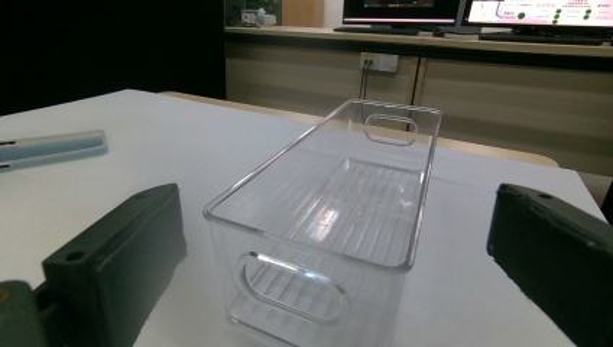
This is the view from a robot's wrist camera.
depth of the bin at (340,210):
28.7 centimetres
the spot at pixel (100,122) depth (from camera):
49.2 centimetres
the phone at (51,149)-the spot at pixel (583,42) closer to camera:
the phone at (51,149)
the spot at pixel (240,158) depth (from camera):
38.2 centimetres
more remote of the spot at pixel (477,35) and the spot at pixel (365,119):
the spot at pixel (477,35)
